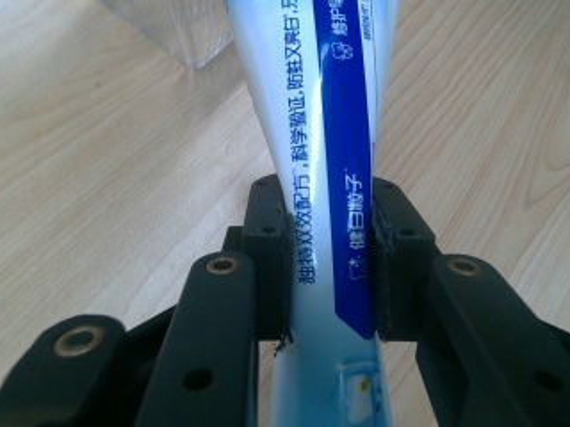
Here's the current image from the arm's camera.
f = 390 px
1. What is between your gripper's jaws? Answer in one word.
Tube
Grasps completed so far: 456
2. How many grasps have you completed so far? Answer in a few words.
456 grasps
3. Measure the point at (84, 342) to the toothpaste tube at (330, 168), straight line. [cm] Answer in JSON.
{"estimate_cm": 6.1}
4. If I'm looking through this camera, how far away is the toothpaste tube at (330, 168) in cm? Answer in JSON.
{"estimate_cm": 9.2}
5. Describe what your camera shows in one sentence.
Two black gripper fingers are squeezing a blue and white tube with Chinese writing on it, above a light wood-grain surface with a clear plastic object at the top left.
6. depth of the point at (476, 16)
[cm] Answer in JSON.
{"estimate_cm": 24.5}
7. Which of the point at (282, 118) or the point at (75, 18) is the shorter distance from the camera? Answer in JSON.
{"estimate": "point at (282, 118)"}
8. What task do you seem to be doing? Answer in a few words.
Gripping a toothpaste tube
